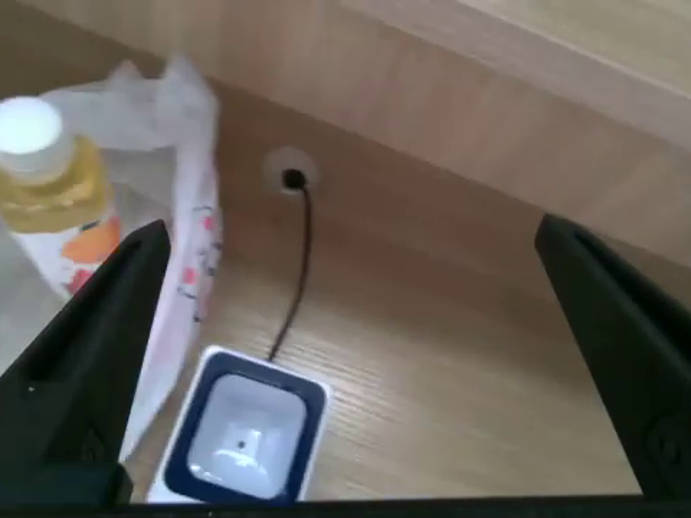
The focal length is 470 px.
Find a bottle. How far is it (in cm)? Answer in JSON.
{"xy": [48, 177], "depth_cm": 25.6}
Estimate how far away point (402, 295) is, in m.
0.456
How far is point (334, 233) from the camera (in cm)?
46.7
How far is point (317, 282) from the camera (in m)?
0.441
